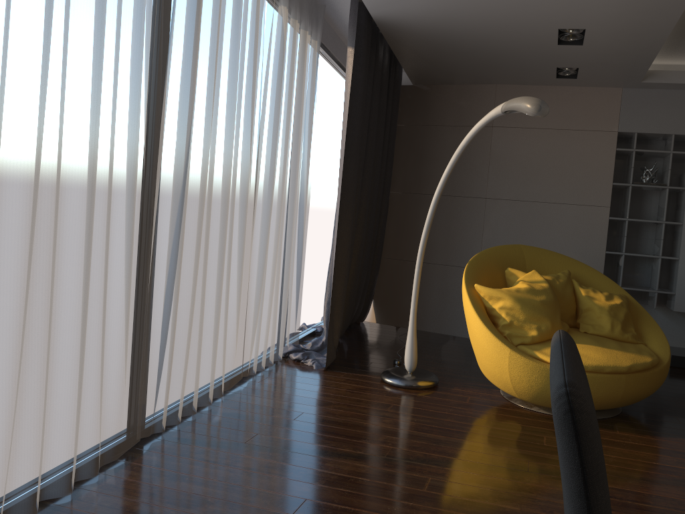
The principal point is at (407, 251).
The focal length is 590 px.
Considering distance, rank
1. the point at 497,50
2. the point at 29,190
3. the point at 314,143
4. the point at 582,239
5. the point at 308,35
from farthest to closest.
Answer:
the point at 582,239, the point at 314,143, the point at 497,50, the point at 308,35, the point at 29,190

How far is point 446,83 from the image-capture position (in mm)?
5868

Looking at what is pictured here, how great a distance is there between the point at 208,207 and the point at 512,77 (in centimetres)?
338

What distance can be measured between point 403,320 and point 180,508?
4.06 m

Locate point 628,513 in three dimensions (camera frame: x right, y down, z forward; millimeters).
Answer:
(900, 1069, 2397)

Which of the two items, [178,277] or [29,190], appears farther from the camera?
[178,277]

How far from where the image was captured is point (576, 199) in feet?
18.2

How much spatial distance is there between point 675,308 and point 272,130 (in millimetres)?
3902

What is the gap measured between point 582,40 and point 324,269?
2.99m

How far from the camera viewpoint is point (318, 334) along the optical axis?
5.39m

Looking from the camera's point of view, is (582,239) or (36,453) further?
(582,239)

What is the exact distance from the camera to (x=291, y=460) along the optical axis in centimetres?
264

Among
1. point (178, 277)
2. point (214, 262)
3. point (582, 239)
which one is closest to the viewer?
point (178, 277)

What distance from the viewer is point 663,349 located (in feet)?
12.9

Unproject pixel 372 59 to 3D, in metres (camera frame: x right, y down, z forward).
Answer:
(-0.28, -1.54, 4.76)

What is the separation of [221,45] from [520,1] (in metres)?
1.81

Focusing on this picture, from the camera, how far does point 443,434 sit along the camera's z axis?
3.11m

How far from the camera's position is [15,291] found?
182 cm

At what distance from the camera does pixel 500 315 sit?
368cm

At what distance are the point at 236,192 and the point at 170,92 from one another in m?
0.83

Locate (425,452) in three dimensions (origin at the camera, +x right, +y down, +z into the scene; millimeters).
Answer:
(89, 975, 2858)

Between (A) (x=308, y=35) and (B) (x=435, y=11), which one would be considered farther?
(A) (x=308, y=35)

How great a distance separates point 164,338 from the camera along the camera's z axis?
268 centimetres
